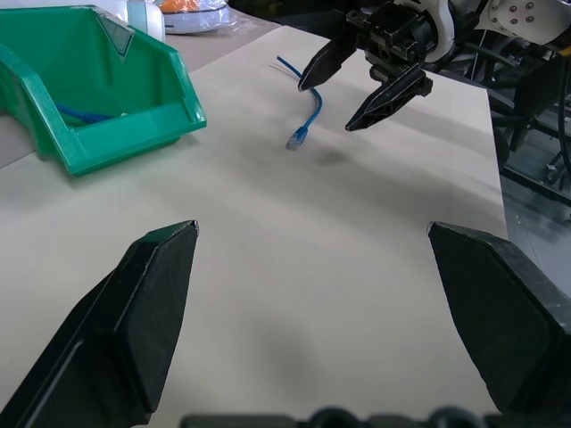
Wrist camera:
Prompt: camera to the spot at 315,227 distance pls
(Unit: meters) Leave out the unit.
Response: 0.274

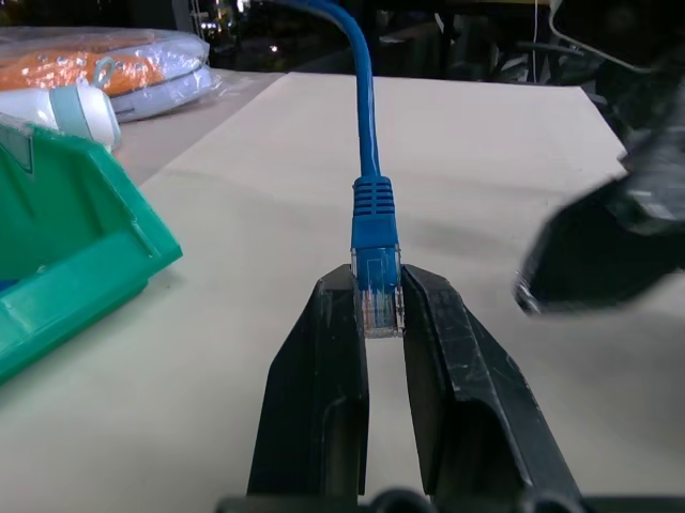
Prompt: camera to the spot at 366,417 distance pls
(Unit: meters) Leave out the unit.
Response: 0.063

